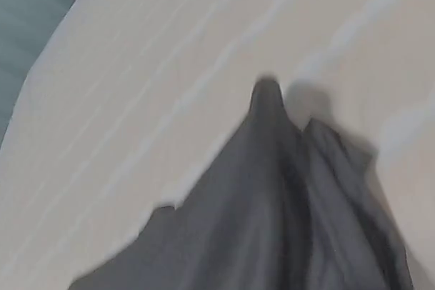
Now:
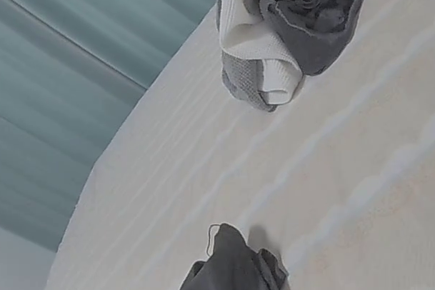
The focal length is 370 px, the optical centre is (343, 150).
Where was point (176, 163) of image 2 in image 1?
[146, 48]
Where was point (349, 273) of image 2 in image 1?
out of view
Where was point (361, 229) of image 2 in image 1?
out of view
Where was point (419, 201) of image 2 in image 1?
out of view
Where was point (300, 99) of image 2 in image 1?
out of view
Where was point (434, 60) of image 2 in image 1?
out of view
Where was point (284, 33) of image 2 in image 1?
out of view
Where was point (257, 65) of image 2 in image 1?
out of view
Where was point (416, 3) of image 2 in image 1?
out of view
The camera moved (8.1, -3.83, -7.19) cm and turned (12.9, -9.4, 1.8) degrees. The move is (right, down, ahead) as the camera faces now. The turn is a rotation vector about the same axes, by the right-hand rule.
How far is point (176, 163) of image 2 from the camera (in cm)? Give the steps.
Match in image 1: (146, 48)
Lens distortion: too large to triangulate
Depth by eye ≈ 51.8 cm
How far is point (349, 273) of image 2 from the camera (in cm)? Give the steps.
Match in image 1: out of view, so can't triangulate
Depth by eye ≈ 19.1 cm
